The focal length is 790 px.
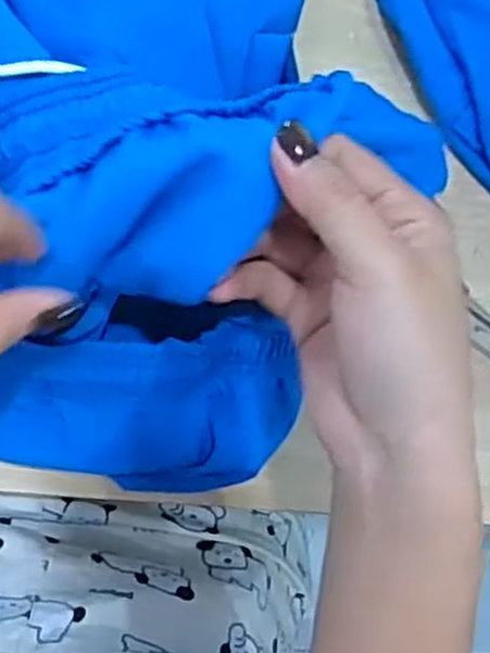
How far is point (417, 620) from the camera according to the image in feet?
0.971

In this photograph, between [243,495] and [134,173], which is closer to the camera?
[134,173]

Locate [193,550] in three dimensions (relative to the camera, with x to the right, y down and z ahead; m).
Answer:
(-0.032, 0.140, 0.481)

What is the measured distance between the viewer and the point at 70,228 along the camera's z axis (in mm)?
311

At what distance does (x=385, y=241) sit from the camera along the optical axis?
11.07 inches

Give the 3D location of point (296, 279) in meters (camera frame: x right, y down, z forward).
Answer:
(0.019, -0.017, 0.334)

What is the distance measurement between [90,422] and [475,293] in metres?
0.234

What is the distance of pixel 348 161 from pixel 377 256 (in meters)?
0.042

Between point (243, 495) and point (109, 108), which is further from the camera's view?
point (243, 495)

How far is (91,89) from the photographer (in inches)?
13.09

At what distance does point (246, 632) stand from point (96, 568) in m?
0.100

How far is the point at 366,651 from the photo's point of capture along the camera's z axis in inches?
12.16

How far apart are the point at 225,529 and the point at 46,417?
7.05 inches

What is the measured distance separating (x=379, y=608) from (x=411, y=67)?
0.965 ft

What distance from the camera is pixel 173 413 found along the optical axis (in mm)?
377

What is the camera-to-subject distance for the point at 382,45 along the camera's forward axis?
46.3 cm

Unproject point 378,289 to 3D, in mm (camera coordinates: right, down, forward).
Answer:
(42, -11, 275)

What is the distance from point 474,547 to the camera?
297 mm

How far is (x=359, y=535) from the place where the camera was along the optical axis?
30.0cm

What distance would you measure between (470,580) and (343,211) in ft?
0.468
